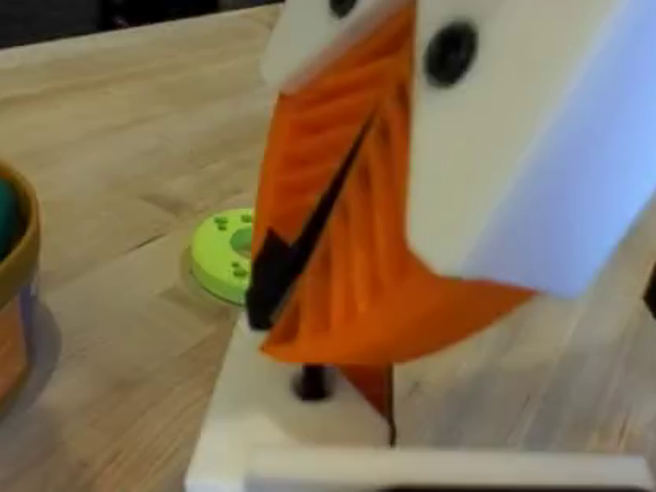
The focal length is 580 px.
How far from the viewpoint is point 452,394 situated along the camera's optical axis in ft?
1.17

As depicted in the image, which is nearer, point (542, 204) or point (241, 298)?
point (542, 204)

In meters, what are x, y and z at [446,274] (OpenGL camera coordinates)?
(0.020, -0.005, -0.096)

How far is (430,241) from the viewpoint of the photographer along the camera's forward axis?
3.86 inches

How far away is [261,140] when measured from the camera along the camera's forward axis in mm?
568

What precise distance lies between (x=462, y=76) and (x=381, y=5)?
3.9 centimetres

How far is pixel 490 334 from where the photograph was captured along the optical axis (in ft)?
1.33

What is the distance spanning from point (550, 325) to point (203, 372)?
257 millimetres

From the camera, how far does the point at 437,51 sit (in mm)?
100

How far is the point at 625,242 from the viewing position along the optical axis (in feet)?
1.78

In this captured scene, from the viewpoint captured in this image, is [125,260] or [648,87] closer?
[648,87]

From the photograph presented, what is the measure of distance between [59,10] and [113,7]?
1.051 ft

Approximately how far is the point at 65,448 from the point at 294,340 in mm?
209

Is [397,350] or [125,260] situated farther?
[125,260]

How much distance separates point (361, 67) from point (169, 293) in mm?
283

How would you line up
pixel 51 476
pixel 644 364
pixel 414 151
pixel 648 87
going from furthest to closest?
pixel 644 364, pixel 51 476, pixel 414 151, pixel 648 87

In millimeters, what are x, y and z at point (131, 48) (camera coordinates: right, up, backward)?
(-220, 223, -678)

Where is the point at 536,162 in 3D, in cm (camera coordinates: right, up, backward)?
(3.2, 1.3, -8.6)

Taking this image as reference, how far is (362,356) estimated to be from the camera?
0.13m

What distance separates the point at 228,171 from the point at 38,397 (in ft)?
0.83

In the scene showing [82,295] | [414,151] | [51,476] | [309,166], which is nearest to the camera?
[414,151]

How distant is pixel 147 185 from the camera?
1.565ft

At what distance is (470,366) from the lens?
1.246 feet
